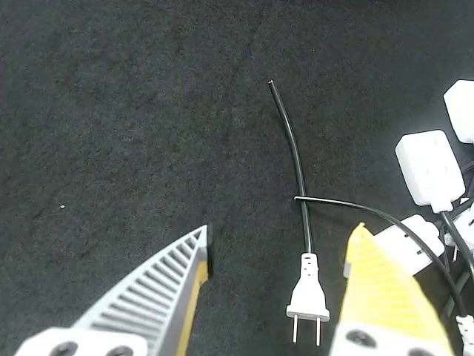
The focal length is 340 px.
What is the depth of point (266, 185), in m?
0.233
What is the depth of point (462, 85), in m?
0.258
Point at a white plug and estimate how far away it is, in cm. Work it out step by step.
Location: (426, 159)
Edges: (417, 134), (445, 210)
Apparent size = √((445 - 417)² + (210 - 134)²) = 81 px
True size ≈ 5.5 cm
Depth = focal length × true size / apparent size = 340 × 5.5 / 81 = 23.1 cm
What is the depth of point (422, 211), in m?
0.235
